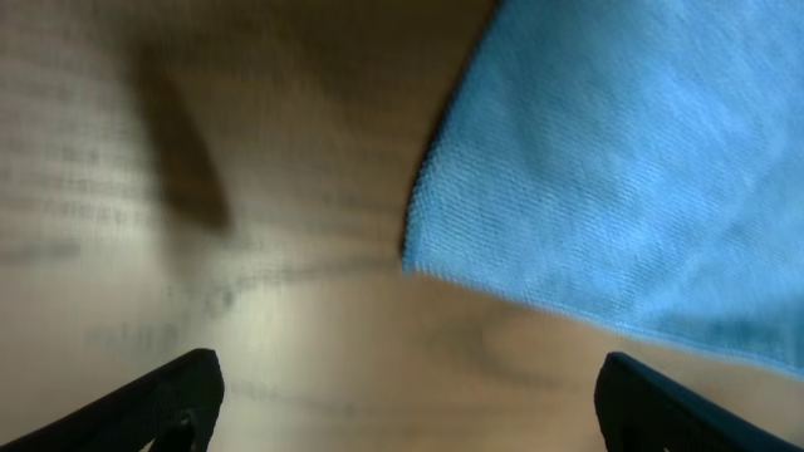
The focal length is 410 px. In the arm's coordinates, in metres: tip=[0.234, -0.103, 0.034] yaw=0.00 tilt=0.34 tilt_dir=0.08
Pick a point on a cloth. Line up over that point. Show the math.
Cloth: pixel (607, 206)
Going straight down, the gripper lands at: (354, 269)
Gap right in the image ≈ 0.099 m
Gap up in the image ≈ 0.012 m
Image right, in the arm's axes = (cos(yaw), sin(yaw)) = (cos(0.00), sin(0.00)) = (1.000, 0.000)
Image up, in the arm's axes = (-sin(yaw), cos(yaw)) = (0.000, 1.000)
Move = gap right * image right + gap up * image up = 0.099 * (1.000, 0.000) + 0.012 * (0.000, 1.000) = (0.099, 0.012) m
Goal = tip + move = (0.234, -0.103) + (0.099, 0.012) = (0.333, -0.091) m
Distance to move = sqrt(0.099^2 + 0.012^2) = 0.100 m
Lined up to begin with (within 0.02 m)? 0.100 >= 0.02, so no
